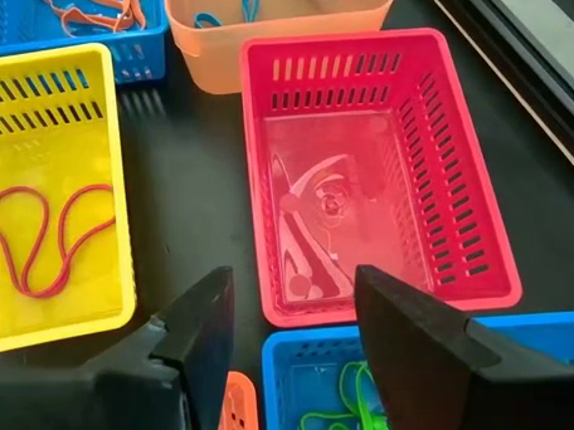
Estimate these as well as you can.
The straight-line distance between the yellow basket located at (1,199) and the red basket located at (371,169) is 9.0 in.
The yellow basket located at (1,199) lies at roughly 9.2 in from the camera.
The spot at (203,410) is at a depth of 2.8 in.
